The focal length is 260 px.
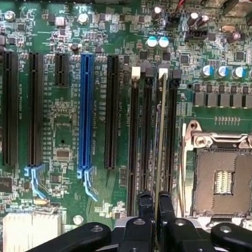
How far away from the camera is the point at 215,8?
21.0cm

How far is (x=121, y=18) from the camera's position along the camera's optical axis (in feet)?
0.691

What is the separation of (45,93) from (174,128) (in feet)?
0.354

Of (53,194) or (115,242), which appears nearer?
(115,242)

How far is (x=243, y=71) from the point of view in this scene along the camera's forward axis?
0.205 meters

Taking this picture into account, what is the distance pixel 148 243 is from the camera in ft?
0.301

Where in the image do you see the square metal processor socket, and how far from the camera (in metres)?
(222,178), 0.215 metres

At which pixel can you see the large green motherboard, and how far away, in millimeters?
(60, 139), 215 millimeters

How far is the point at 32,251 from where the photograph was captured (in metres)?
0.086

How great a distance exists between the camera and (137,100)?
0.691 feet

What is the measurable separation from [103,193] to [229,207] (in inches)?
4.21

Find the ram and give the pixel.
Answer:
[161,131]

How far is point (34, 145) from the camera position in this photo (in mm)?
206

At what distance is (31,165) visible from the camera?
0.677 ft

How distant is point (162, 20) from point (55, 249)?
0.607 ft

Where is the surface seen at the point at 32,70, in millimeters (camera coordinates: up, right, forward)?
(43, -72, 202)

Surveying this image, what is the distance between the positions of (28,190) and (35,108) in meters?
0.069

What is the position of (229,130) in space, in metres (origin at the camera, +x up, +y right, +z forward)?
(-0.004, 0.086, 0.214)
